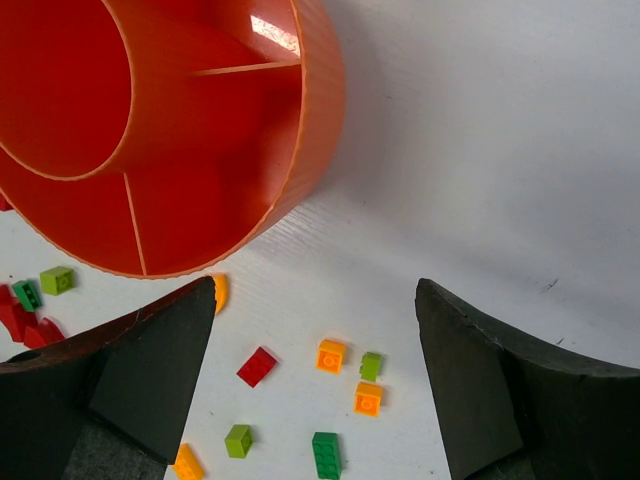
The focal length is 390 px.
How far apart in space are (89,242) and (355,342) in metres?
0.160

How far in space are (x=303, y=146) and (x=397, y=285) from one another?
128 millimetres

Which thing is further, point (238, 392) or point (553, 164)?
point (238, 392)

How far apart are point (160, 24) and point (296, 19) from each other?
4.5 cm

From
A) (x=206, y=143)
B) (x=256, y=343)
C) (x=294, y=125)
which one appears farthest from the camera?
(x=256, y=343)

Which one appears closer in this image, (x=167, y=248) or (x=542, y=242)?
(x=167, y=248)

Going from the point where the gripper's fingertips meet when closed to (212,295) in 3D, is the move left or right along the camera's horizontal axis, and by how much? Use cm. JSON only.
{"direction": "left", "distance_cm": 3.8}

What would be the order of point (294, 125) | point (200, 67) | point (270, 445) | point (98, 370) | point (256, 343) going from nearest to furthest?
point (98, 370)
point (200, 67)
point (294, 125)
point (256, 343)
point (270, 445)

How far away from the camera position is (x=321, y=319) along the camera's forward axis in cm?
25.2

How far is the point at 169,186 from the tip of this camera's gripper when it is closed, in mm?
77

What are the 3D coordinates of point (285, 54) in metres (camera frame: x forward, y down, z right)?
(0.191, -0.089, -0.021)

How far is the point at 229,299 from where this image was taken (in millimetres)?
265

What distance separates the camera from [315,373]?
265 mm

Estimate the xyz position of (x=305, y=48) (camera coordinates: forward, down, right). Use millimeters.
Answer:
(119, -58, -7)

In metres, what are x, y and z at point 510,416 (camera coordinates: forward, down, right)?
(0.070, 0.032, 0.033)

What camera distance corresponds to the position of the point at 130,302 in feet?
0.941

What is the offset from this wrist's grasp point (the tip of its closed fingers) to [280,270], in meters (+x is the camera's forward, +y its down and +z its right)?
(0.101, 0.002, -0.025)

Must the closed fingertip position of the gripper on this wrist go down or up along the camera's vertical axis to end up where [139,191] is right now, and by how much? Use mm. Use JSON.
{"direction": "up", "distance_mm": 36}

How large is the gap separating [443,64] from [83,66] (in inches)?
6.37

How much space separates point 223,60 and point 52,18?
2.25 inches

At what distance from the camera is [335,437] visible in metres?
0.273

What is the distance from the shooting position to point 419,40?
0.195m

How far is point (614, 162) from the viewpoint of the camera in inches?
7.47

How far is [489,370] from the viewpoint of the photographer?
0.079 meters

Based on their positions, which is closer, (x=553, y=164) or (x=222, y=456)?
(x=553, y=164)

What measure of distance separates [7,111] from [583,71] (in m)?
0.236

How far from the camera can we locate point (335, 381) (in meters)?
0.263
